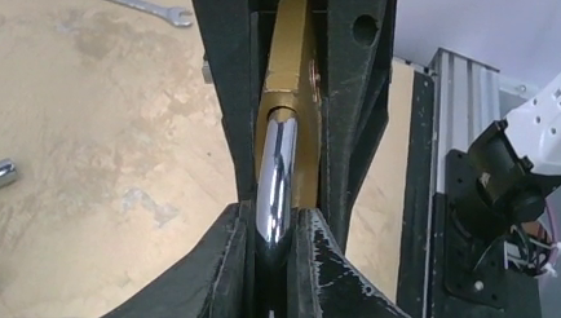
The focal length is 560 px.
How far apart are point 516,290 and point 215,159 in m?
0.36

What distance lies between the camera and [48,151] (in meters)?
0.57

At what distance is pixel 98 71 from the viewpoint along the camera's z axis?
64.8 centimetres

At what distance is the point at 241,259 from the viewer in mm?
102

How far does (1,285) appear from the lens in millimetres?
486

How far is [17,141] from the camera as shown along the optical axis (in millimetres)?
570

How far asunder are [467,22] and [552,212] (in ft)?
0.96

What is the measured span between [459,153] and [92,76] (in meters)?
0.46

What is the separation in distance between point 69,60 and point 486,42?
57.2cm

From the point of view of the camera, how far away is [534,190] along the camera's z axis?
1.755 ft

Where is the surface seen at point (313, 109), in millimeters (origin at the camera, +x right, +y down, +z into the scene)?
(10, -15, 166)

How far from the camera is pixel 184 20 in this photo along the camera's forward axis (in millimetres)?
727

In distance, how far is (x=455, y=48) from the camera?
2.699ft

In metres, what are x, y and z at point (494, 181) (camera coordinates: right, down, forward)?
(0.212, 0.022, 0.545)

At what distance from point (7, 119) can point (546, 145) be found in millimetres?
529

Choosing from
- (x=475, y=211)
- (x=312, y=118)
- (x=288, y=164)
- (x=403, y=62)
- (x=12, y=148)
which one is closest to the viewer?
(x=288, y=164)

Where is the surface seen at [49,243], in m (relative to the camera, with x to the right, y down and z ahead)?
(-0.207, 0.075, 0.516)

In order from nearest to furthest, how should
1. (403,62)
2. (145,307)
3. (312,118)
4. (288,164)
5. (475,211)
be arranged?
(145,307) → (288,164) → (312,118) → (475,211) → (403,62)

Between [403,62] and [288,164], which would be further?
[403,62]

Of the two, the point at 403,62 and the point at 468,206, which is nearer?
the point at 468,206

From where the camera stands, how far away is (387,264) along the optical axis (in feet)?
1.94

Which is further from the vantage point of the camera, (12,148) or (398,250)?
(398,250)

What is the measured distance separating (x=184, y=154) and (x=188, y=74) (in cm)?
12.0
